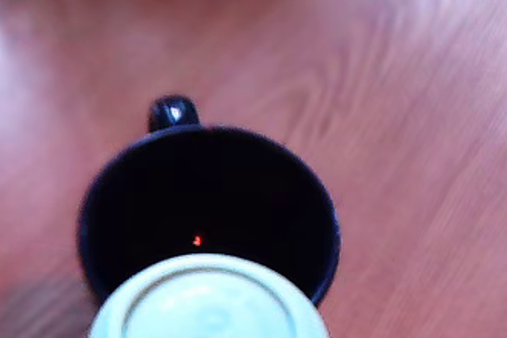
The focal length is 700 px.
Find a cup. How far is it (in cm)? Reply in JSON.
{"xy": [211, 218], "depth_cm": 27.9}
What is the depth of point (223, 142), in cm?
24.0
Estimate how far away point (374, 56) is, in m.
0.385
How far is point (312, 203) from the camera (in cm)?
22.9
